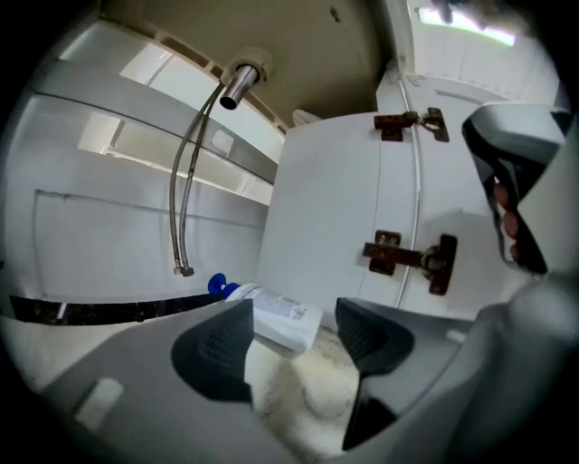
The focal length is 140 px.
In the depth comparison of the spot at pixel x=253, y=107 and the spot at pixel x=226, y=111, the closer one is the spot at pixel x=226, y=111.
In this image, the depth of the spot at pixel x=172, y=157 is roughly 0.23 m.
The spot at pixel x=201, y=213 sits 0.33 m from the camera.
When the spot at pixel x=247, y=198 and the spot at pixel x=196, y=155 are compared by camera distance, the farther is the spot at pixel x=247, y=198.
